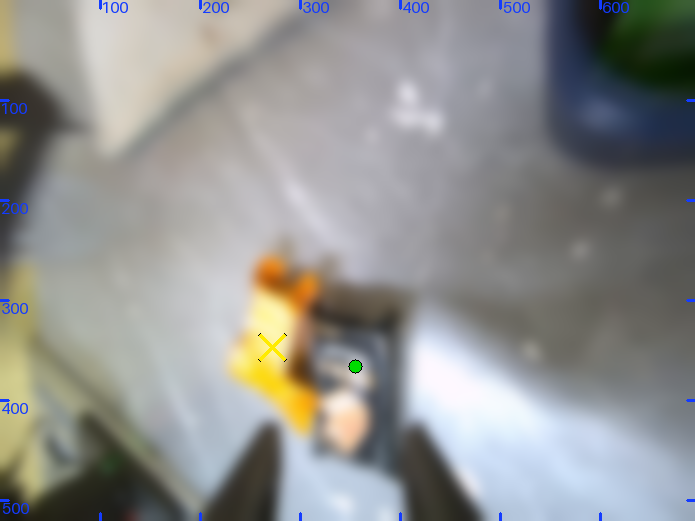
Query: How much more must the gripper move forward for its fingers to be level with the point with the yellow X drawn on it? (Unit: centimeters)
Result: About 6.8 centimetres
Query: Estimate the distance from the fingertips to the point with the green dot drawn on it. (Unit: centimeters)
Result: About 5.1 centimetres
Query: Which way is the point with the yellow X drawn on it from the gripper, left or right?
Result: Left
